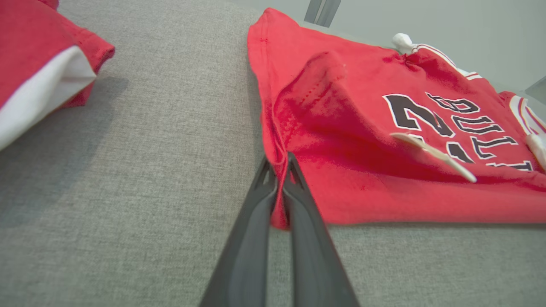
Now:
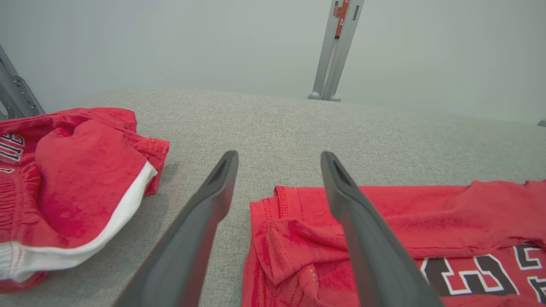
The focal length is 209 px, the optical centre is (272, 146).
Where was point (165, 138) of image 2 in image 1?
[105, 35]
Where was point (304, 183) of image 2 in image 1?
hidden
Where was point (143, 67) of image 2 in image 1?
out of view
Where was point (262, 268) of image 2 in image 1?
moved
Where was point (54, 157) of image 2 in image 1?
out of view
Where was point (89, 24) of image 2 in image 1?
out of view
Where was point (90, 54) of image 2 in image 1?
out of view
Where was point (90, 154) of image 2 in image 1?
out of view
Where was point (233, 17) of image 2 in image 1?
out of view
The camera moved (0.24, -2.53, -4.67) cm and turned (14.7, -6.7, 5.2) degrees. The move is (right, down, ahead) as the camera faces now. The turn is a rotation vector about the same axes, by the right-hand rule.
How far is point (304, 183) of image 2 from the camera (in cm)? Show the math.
Same point in image 1: hidden, so can't triangulate
Depth by eye ~ 22.2 cm
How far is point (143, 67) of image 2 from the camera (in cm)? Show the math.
Same point in image 1: out of view, so can't triangulate
Depth by eye ~ 65.0 cm
